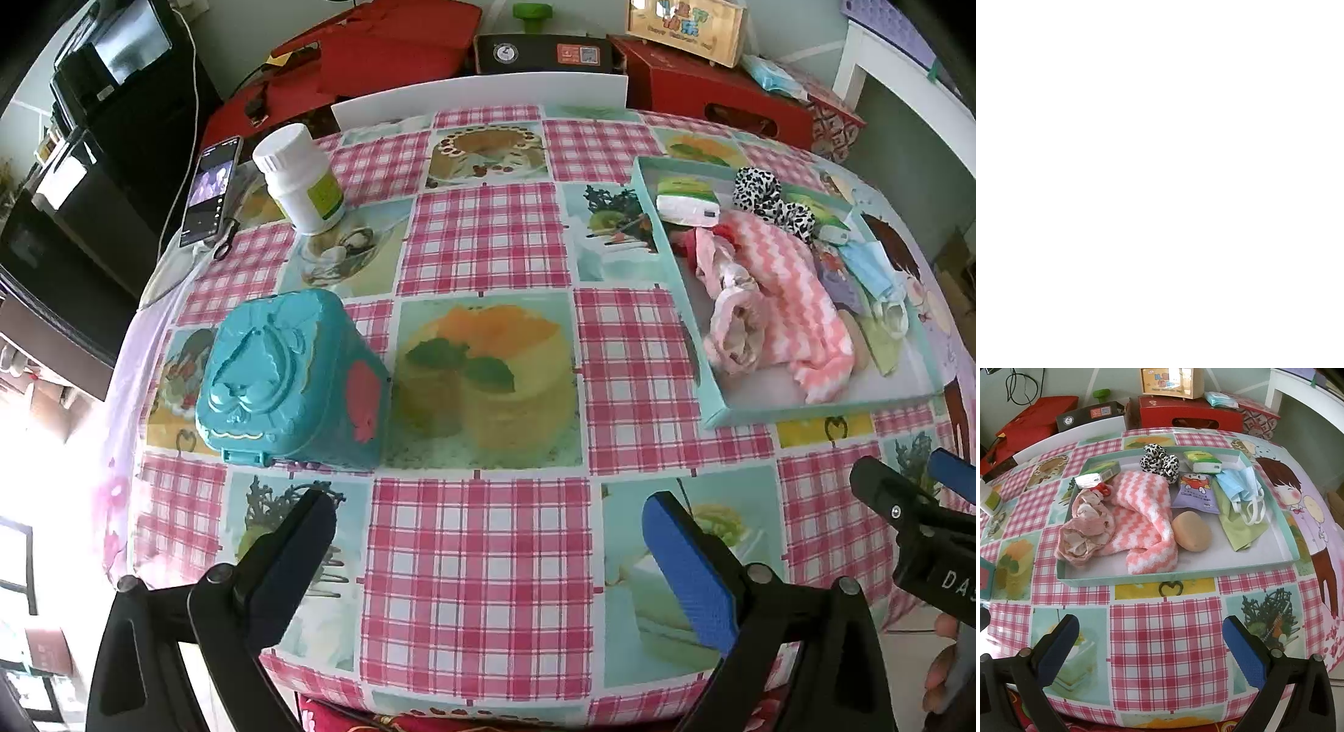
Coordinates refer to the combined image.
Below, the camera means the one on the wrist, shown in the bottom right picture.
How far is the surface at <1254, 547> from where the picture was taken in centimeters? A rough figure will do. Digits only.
20

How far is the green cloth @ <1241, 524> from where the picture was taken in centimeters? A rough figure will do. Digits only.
21

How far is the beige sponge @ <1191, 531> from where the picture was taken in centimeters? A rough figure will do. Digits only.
19

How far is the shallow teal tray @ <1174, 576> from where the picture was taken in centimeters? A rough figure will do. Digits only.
17

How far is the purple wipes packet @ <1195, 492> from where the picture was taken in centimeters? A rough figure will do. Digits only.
22

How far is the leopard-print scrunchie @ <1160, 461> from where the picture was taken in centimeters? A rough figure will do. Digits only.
24

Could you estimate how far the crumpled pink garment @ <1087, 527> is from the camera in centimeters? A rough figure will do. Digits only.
17

